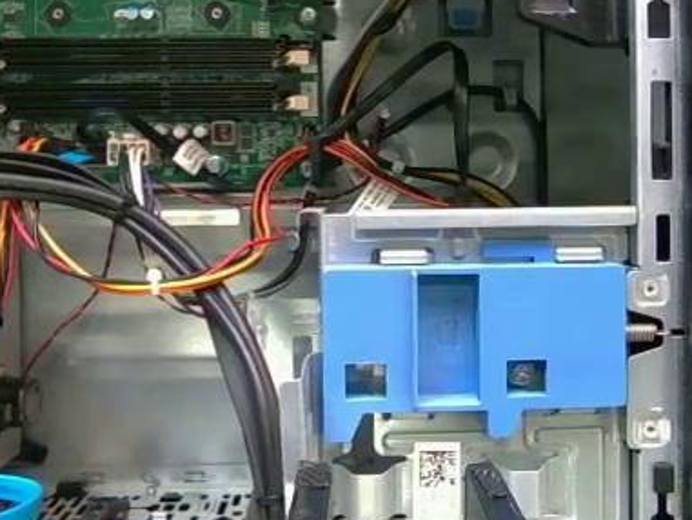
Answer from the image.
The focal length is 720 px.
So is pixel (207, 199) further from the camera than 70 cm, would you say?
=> No
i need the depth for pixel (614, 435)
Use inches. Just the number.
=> 8.0
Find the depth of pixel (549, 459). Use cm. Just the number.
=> 20.3
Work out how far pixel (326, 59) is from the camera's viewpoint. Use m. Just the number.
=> 0.341
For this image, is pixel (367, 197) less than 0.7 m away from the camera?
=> Yes
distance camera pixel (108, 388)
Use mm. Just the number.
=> 365
